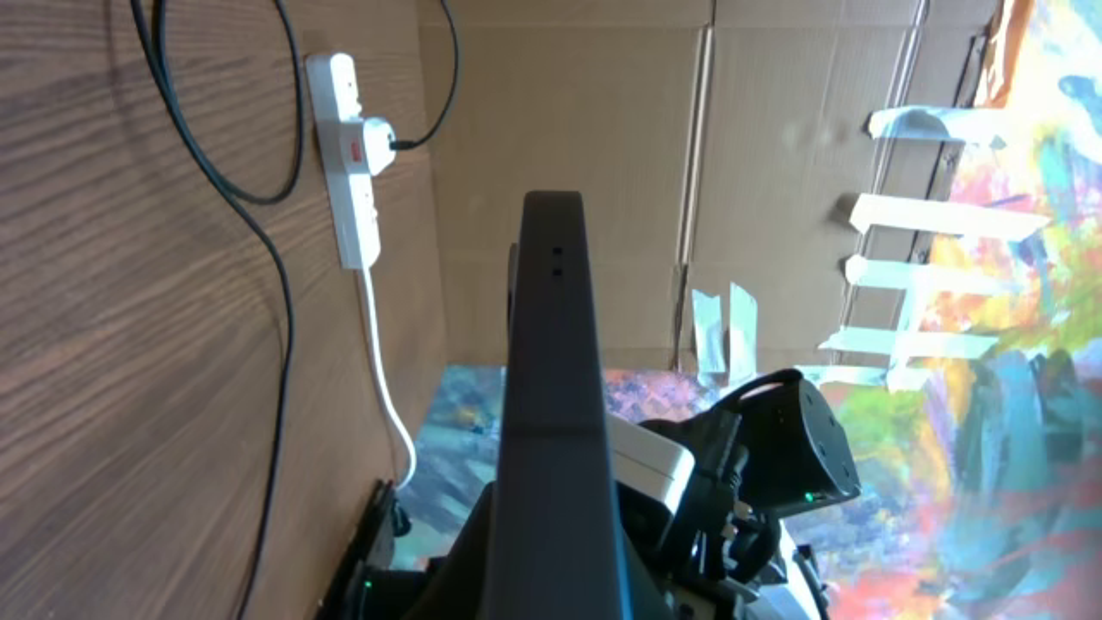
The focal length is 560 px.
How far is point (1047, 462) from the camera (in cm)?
113.6
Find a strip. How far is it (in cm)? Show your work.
Position in the image: (951, 217)
Edge pixels: (853, 212), (1047, 223)
Apparent size = √((1047 - 853)² + (223 - 212)²) = 194 px
True size ≈ 32.7 cm
Distance = focal length · true size / apparent size = 560 · 32.7 / 194 = 94.4 cm
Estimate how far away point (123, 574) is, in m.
0.301
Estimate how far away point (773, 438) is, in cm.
25.7
